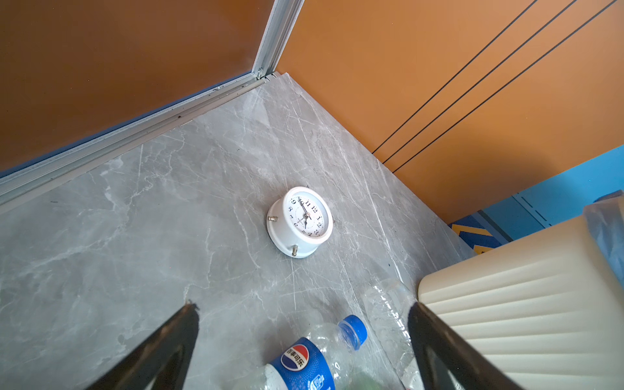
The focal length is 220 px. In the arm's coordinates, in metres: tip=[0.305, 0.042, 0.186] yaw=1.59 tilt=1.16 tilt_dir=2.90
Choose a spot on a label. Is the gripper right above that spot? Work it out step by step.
Label: pixel (302, 367)
Spot straight below the gripper: (212, 344)
Error right in the picture ≈ 0.069 m
Error up in the picture ≈ -0.018 m
Picture right, in the arm's axes = (cos(yaw), sin(yaw)) = (cos(1.59), sin(1.59)) = (-0.019, 1.000)
Picture up, in the arm's axes = (-sin(yaw), cos(yaw)) = (-1.000, -0.019)
Move = error right × picture right + error up × picture up = 0.069 × (-0.019, 1.000) + (-0.018) × (-1.000, -0.019) = (0.017, 0.069) m
Goal = tip + move = (0.305, 0.042) + (0.017, 0.069) = (0.322, 0.111) m
Distance to move = √(0.017² + 0.069²) = 0.071 m
Lined up (within 0.02 m)? 0.071 ≥ 0.02, so no
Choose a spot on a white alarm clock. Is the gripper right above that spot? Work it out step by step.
White alarm clock: pixel (300, 222)
Spot straight below the gripper: (212, 344)
Error right in the picture ≈ 0.075 m
Error up in the picture ≈ 0.127 m
Picture right, in the arm's axes = (cos(yaw), sin(yaw)) = (cos(1.59), sin(1.59)) = (-0.019, 1.000)
Picture up, in the arm's axes = (-sin(yaw), cos(yaw)) = (-1.000, -0.019)
Move = error right × picture right + error up × picture up = 0.075 × (-0.019, 1.000) + 0.127 × (-1.000, -0.019) = (-0.128, 0.073) m
Goal = tip + move = (0.305, 0.042) + (-0.128, 0.073) = (0.177, 0.115) m
Distance to move = √((-0.128)² + 0.073²) = 0.147 m
Lined up (within 0.02 m)? 0.147 ≥ 0.02, so no
